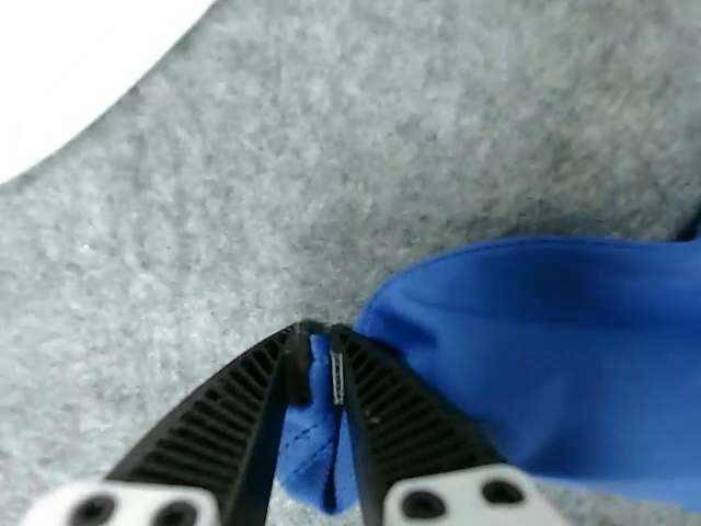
1. From the camera, how far is the point at [609, 364]?
(1) 11.3 cm (2) 7.7 cm
(1)
2. Camera distance of the white shirt @ [66, 56]?
(1) 9.8 cm (2) 18.9 cm (3) 36.6 cm (4) 5.1 cm
(1)
3. What's the camera's distance to the point at [427, 207]?
(1) 52.4 cm (2) 113.0 cm (3) 24.3 cm (4) 11.3 cm
(4)
4. What's the range from the camera to the point at [129, 472]?
(1) 8.1 cm (2) 4.2 cm
(1)
5. In this picture, how far from the camera is the point at [524, 293]?
(1) 11.1 cm (2) 20.8 cm
(1)
